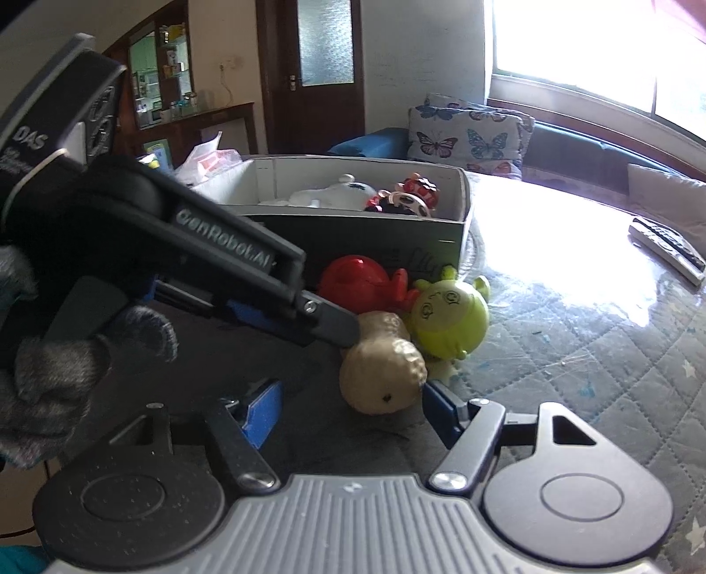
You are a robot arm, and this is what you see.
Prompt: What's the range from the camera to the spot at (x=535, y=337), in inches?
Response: 8.6 in

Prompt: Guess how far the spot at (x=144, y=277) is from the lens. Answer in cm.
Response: 11.2 cm

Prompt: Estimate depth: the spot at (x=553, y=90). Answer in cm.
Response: 165.5 cm

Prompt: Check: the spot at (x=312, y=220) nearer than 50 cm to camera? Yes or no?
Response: yes

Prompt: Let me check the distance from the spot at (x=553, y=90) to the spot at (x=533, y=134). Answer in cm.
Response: 81.4 cm

